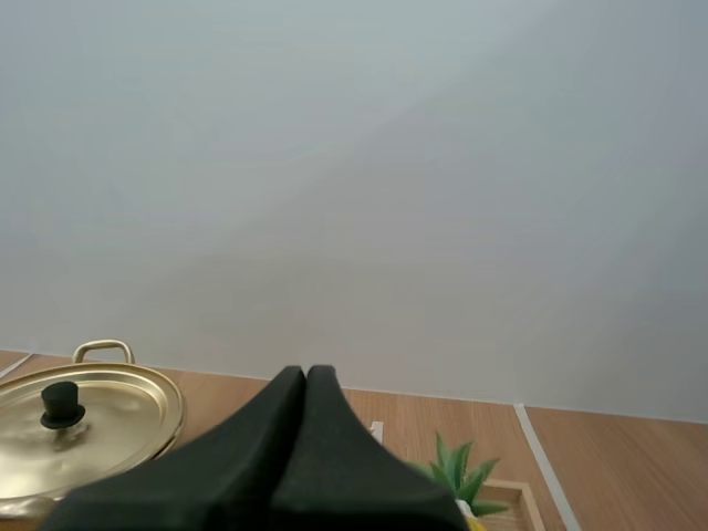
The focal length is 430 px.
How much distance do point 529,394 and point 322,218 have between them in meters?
0.315

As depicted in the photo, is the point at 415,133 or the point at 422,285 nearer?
the point at 415,133

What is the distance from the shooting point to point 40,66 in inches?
17.83

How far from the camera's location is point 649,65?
40.0 centimetres

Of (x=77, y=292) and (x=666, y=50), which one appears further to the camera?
(x=77, y=292)

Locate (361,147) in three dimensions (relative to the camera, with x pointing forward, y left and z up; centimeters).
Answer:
(44.5, -0.4, 12.5)

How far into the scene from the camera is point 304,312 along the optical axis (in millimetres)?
503

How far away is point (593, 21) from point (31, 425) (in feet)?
1.906

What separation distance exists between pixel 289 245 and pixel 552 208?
283 millimetres

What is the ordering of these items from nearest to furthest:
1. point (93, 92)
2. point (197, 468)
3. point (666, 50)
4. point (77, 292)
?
point (197, 468) < point (666, 50) < point (93, 92) < point (77, 292)

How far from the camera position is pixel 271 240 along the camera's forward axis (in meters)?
0.483

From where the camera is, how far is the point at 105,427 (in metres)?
0.324

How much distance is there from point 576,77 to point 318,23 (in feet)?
0.836

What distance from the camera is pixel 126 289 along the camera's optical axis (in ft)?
1.700

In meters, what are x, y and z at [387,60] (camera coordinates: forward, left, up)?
(0.419, -0.030, 0.204)

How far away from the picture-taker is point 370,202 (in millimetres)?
460

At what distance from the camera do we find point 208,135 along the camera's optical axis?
17.97 inches

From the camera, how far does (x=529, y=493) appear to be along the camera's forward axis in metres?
0.347

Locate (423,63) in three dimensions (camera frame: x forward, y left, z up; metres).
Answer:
(0.417, -0.064, 0.200)

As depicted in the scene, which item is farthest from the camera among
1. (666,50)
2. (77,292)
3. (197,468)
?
(77,292)

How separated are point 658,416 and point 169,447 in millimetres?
520

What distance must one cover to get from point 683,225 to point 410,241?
0.909ft

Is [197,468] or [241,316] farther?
[241,316]
